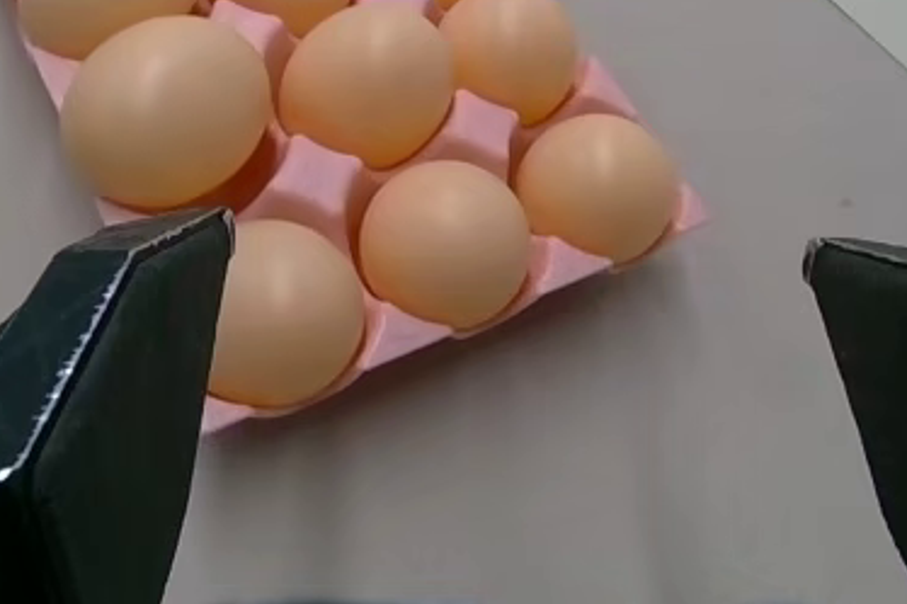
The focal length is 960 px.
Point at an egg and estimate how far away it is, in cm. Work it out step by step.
Position in the image: (163, 112)
Endpoints: (87, 181), (243, 42)
Size in the image = sqrt((243 - 87)^2 + (181 - 42)^2) = 209 px
Physical size ≈ 4.6 cm
Depth = focal length * physical size / size in the image = 960 * 4.6 / 209 = 21.1 cm
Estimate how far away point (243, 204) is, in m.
0.221
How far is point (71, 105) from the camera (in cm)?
20.7
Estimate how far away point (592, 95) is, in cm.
25.8
